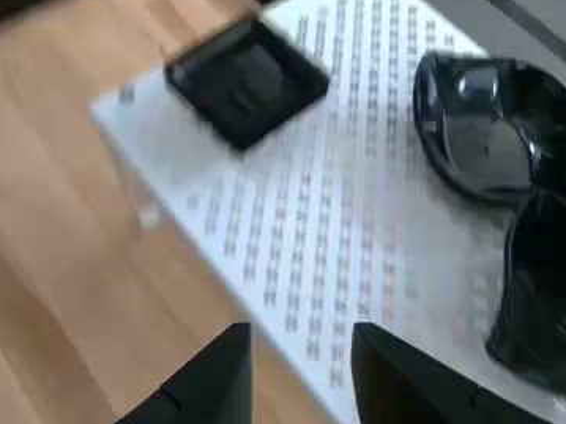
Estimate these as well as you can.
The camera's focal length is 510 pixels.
How wide must the gripper open to fit around the square glossy black mini plate? Round it. Tell me briefly.
Something like 6 cm.
